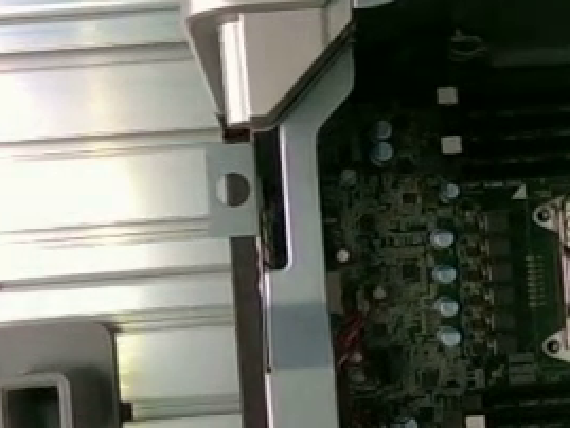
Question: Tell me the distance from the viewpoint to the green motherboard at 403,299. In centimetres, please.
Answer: 35.3

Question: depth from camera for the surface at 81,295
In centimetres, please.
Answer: 37.3

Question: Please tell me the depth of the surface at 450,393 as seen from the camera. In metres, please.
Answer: 0.349

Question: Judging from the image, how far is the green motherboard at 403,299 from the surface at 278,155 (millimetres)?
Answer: 148

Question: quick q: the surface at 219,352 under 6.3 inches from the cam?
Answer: No.

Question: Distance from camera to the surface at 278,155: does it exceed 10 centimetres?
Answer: Yes.

